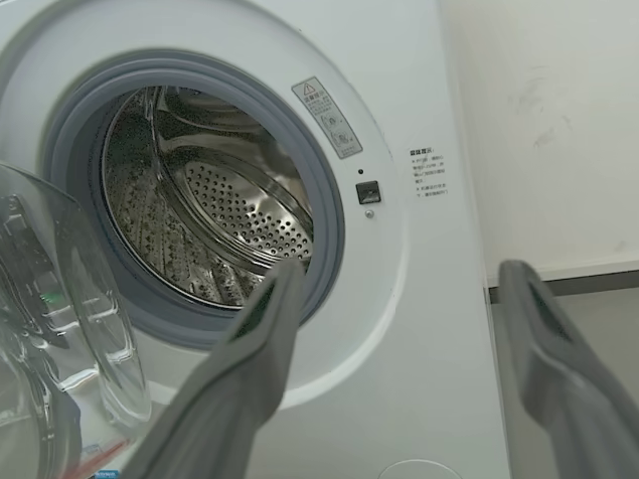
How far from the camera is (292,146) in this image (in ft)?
1.625

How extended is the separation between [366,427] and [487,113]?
0.682 metres

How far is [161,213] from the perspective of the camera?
88.9cm

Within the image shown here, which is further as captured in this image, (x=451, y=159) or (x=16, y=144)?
(x=16, y=144)

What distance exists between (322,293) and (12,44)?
1.280 ft

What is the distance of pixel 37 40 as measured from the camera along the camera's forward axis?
0.525 metres

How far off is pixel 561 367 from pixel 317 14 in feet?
1.338

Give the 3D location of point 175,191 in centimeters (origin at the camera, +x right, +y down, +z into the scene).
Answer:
(-25.3, -8.5, 93.2)

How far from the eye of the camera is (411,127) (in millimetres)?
438

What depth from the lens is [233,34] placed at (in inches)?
18.39

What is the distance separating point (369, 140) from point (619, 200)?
2.484 ft

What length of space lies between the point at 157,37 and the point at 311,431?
18.12 inches

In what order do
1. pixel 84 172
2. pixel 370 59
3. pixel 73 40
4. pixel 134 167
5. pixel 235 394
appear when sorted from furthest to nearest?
pixel 134 167 > pixel 84 172 > pixel 73 40 > pixel 370 59 > pixel 235 394

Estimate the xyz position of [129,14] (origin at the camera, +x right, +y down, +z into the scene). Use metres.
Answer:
(-0.174, -0.207, 0.487)

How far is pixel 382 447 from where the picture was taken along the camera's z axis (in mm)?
598

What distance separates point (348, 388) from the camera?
0.572 m

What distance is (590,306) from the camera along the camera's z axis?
3.334 ft

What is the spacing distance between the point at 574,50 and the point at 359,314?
709 millimetres

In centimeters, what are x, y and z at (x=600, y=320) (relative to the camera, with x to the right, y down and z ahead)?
(57.6, 16.8, 96.0)

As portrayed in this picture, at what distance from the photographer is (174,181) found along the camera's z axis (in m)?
0.930

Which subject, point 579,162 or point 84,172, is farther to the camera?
point 579,162

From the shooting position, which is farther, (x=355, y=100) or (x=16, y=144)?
(x=16, y=144)

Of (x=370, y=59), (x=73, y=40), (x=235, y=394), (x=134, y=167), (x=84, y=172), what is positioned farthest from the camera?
(x=134, y=167)
